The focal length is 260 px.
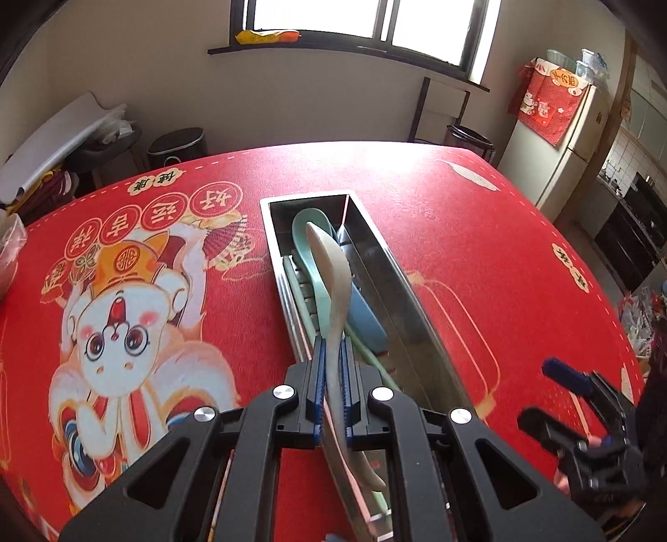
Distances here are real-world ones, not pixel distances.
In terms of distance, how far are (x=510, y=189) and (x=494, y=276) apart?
12.90 inches

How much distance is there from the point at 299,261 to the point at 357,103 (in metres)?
1.147

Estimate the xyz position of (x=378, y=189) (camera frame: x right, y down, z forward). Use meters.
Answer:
(0.066, -0.123, 0.342)

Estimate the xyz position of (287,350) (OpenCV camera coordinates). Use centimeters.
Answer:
(-3.3, 5.5, 18.8)

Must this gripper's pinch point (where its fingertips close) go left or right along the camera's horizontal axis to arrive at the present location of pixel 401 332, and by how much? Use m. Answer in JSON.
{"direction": "right", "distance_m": 0.057}

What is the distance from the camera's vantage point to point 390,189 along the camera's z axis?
347 mm

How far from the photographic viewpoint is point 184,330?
0.606 feet

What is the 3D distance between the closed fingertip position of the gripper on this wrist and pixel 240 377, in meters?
0.085

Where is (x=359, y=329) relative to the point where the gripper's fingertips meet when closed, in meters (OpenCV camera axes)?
(0.022, 0.004, 0.061)

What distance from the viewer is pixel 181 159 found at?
0.732 m

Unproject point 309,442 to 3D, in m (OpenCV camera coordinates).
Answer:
(-0.007, 0.051, 0.067)

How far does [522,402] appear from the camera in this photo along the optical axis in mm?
168

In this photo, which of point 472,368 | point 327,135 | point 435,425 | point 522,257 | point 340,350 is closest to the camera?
point 435,425

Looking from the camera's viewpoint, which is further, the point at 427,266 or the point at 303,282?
the point at 427,266

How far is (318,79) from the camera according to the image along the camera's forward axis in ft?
2.862

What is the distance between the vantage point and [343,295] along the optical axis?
0.124 meters

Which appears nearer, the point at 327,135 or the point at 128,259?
the point at 128,259

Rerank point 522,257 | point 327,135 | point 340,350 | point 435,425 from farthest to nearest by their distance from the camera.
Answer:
point 327,135 → point 522,257 → point 340,350 → point 435,425

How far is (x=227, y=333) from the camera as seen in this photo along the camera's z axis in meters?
0.189

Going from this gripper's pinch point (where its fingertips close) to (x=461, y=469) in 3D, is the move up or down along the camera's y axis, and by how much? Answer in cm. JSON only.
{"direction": "down", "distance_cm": 1.7}

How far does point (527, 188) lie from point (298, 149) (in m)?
1.671

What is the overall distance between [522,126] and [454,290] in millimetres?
1783

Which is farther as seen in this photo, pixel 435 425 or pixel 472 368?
pixel 472 368

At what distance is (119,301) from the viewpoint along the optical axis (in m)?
0.188

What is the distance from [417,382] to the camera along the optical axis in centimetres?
18.0

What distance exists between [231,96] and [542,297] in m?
1.163

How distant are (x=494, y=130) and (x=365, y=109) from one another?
3.459 feet
